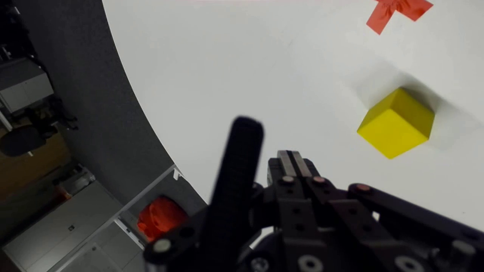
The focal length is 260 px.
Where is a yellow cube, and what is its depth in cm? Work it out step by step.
Location: (395, 124)
Endpoints: (377, 150), (418, 101)
Size in pixels = √((418 - 377)² + (150 - 101)²) = 64 px
True size ≈ 6.7 cm
Distance = focal length × true size / size in pixels = 260 × 6.7 / 64 = 27.2 cm
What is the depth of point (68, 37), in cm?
244.2
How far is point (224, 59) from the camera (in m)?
0.426
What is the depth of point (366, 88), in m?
0.314
